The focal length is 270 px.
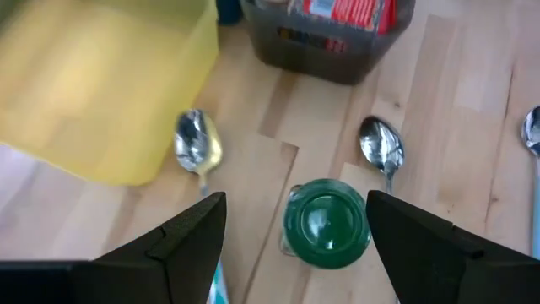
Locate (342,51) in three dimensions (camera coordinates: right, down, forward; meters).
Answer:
(0.058, -0.085, 0.225)

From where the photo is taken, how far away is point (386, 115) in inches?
10.46

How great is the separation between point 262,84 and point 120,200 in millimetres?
172

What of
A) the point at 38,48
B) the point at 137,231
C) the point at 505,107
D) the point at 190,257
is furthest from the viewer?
the point at 38,48

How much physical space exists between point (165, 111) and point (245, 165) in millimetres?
82

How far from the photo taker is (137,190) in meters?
0.247

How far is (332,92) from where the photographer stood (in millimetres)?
273

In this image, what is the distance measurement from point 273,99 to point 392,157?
0.124m

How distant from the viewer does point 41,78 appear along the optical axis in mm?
281

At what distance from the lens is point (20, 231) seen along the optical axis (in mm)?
238

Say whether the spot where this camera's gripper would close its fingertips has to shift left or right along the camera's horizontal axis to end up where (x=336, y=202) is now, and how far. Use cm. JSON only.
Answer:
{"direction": "right", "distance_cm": 2.2}

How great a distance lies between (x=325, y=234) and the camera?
13.1 centimetres

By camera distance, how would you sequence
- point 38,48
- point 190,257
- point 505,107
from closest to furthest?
1. point 190,257
2. point 505,107
3. point 38,48

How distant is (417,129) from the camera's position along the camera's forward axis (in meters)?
0.261

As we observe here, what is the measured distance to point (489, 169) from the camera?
0.818ft

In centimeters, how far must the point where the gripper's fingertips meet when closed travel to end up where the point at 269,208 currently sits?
13.5

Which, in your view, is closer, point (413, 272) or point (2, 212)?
point (413, 272)

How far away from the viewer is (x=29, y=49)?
29.1 centimetres

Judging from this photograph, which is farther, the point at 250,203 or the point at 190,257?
the point at 250,203

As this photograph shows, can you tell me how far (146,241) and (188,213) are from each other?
19 mm

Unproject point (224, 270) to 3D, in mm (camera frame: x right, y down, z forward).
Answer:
(-40, 97, 227)

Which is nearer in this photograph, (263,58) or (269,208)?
(269,208)

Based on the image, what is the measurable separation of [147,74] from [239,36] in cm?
10.4

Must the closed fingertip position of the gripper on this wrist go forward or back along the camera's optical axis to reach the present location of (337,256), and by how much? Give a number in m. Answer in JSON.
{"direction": "forward", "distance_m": 0.019}

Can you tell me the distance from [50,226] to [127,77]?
157mm

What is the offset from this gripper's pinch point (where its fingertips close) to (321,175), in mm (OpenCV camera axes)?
(34, 0, 140)

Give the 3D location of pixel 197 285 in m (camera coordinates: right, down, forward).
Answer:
(-0.021, 0.037, 0.077)
